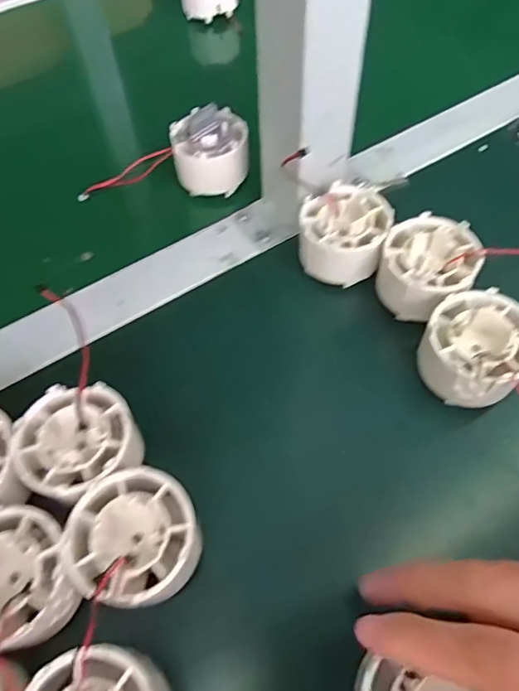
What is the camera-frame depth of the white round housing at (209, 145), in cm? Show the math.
Edges: (211, 103), (211, 196)
Real size across the line of sight ~ 6.6 cm
Apparent size = 196 - 103 = 93 px
Focal length ~ 510 px
Depth = focal length * real size / apparent size = 510 * 6.6 / 93 = 36.2 cm
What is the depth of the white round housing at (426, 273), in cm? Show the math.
Edges: (378, 265), (483, 265)
Real size across the line of sight ~ 6.0 cm
Apparent size = 483 - 378 = 105 px
Depth = focal length * real size / apparent size = 510 * 6.0 / 105 = 29.1 cm
